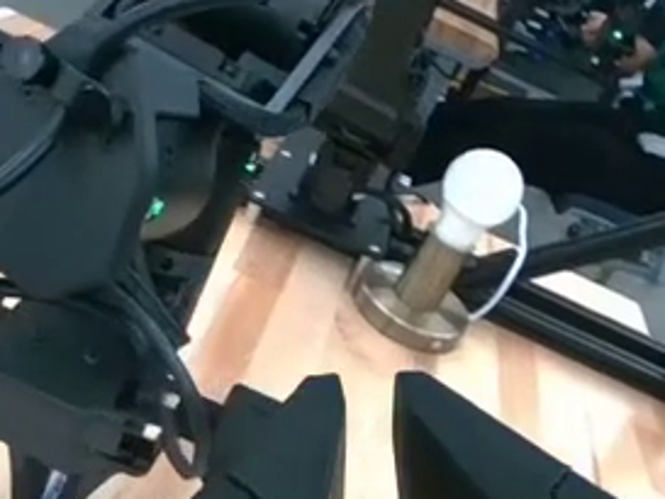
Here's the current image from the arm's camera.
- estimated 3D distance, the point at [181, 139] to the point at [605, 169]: 2.110 m
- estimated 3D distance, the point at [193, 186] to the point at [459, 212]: 0.370 m
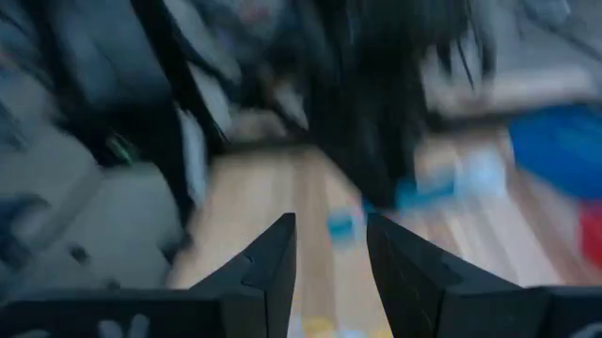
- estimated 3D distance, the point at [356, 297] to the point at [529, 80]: 0.628 m
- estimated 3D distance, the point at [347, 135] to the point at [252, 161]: 0.456 m
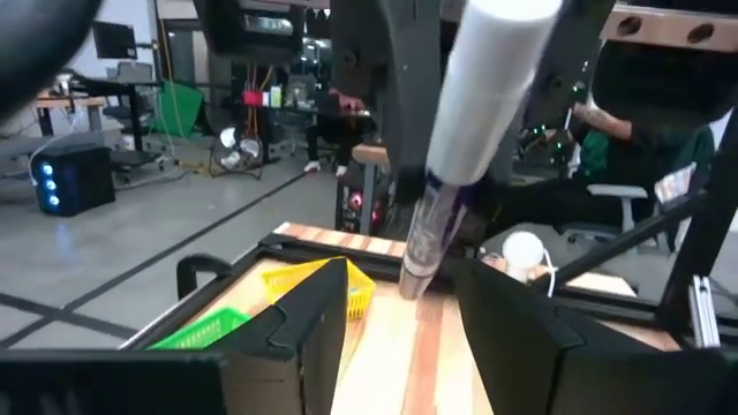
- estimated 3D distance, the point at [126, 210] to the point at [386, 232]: 2.335 m
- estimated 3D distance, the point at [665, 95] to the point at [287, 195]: 3.879 m
